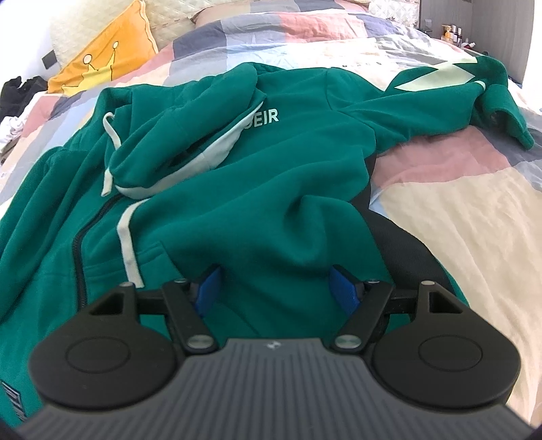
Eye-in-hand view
Question: Check: the patchwork quilt seen at x=457, y=210 nearer than 40 cm to camera?
Answer: Yes

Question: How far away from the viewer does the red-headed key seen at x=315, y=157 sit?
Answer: I don't see any red-headed key in this image.

